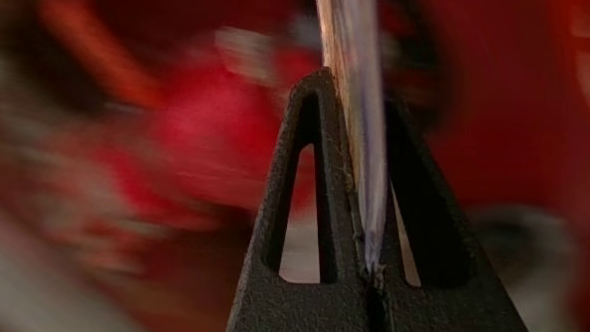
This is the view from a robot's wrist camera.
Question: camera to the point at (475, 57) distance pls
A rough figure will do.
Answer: 39 cm from the camera.

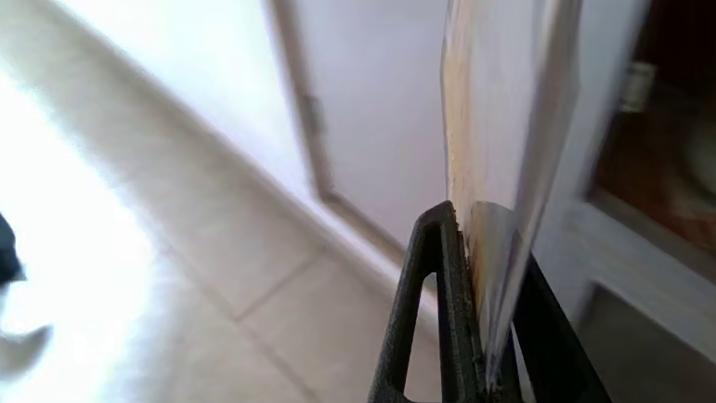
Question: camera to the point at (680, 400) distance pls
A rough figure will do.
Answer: 47 cm from the camera.

